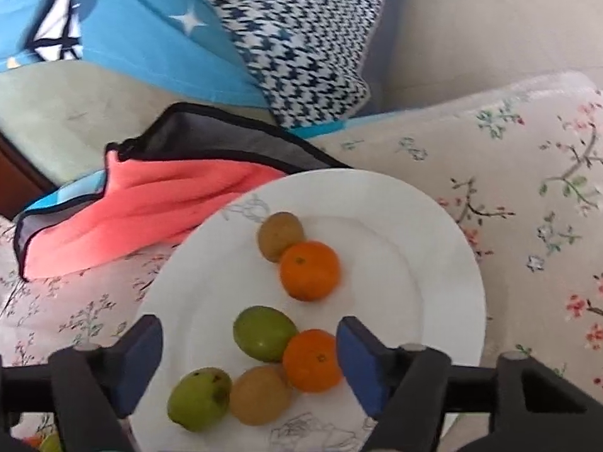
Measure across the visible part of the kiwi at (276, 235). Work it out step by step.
Actual span ≈ 2.8 cm
Edges: (259, 250), (298, 219)
Span in pixels = √((298 − 259)² + (250 − 219)²) = 50 px
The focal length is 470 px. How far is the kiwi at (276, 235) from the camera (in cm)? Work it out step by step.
Depth = focal length × actual span ÷ span in pixels = 470 × 2.8 ÷ 50 = 26.3 cm
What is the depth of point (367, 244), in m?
0.250
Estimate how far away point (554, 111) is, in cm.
23.8
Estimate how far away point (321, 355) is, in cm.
20.1
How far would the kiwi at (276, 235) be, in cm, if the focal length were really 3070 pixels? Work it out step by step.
Depth = focal length × actual span ÷ span in pixels = 3070 × 2.8 ÷ 50 = 171.9 cm
